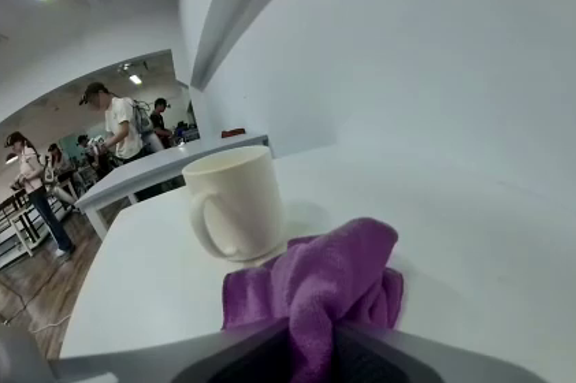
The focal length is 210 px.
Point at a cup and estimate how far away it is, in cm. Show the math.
Location: (237, 215)
Edge pixels: (190, 215), (280, 195)
Span in the image = √((280 - 190)² + (215 - 195)²) = 92 px
True span ≈ 8.1 cm
Distance from the camera = focal length × true span / span in the image = 210 × 8.1 / 92 = 18.5 cm
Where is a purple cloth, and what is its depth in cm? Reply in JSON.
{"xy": [331, 276], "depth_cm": 10.4}
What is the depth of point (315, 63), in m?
0.516
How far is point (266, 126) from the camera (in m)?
0.979
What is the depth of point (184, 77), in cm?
223.7
